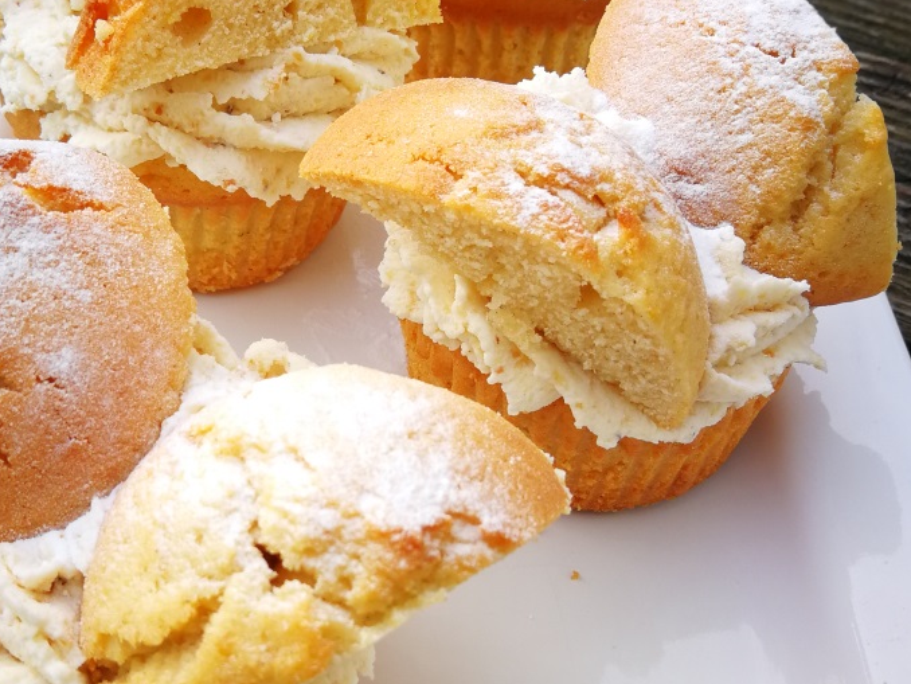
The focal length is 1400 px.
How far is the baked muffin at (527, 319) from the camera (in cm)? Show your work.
Opposite edges: (352, 110), (729, 456)
Actual span ~ 9.0 cm
Span in the image = sqrt((729 - 352)**2 + (456 - 110)**2) = 512 px
Distance from the camera = focal length * actual span / span in the image = 1400 * 9.0 / 512 = 24.6 cm
